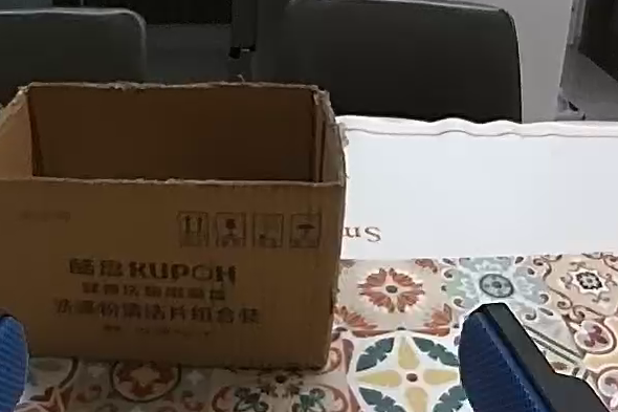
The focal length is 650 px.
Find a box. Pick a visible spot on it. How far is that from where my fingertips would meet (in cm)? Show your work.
Where the fingertips would meet: at (245, 318), depth ~ 12.9 cm
Box: at (169, 224), depth ~ 36.6 cm
Forward = object depth - fingertip depth = 36.6 - 12.9 = 23.7 cm
Right of the fingertips ~ -4.1 cm
Down from the fingertips ~ 1.2 cm
Total distance = sqrt(forward**2 + right**2 + down**2) = sqrt(23.7**2 + (-4.1)**2 + 1.2**2) = 24.1 cm
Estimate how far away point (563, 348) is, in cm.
42.4
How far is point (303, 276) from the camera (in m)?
0.38
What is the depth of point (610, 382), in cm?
38.7
